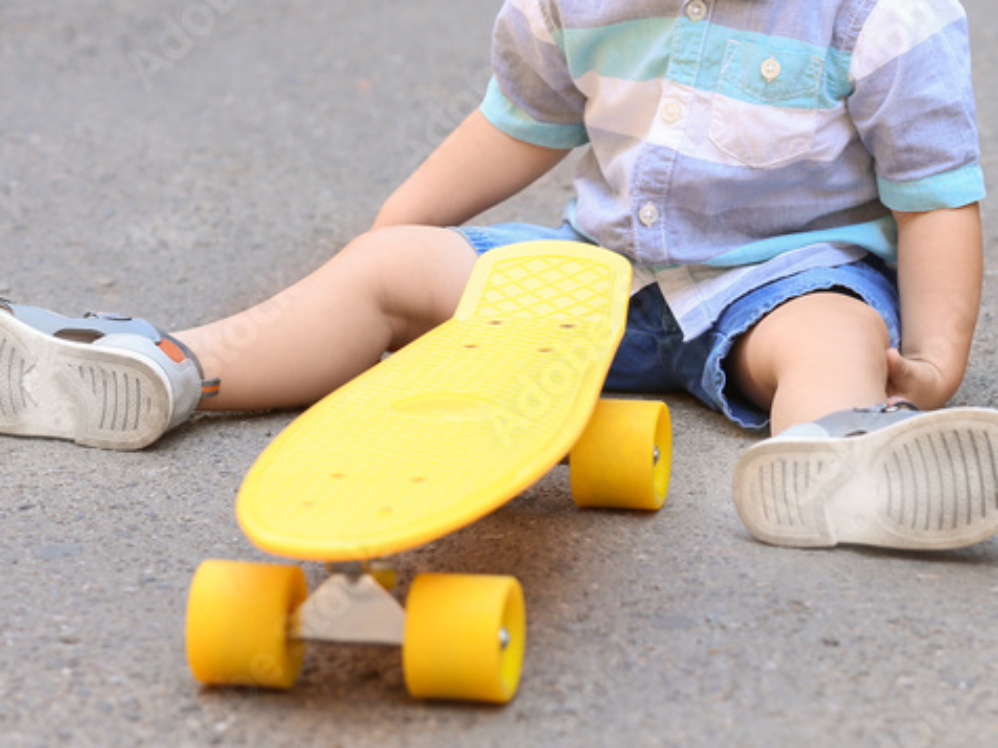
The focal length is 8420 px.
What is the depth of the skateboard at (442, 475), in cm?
393.3
